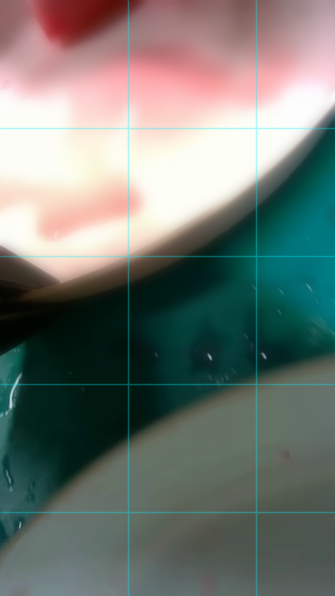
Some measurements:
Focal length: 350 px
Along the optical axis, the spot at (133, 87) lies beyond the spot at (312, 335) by five centimetres.
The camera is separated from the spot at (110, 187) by eleven centimetres.
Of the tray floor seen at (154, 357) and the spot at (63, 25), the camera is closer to the tray floor seen at (154, 357).
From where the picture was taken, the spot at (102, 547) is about seven centimetres away.
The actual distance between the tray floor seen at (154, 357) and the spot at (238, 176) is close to six centimetres.
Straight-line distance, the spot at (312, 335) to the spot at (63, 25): seventeen centimetres.
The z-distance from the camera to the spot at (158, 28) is fourteen centimetres.
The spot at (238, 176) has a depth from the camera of ten centimetres.
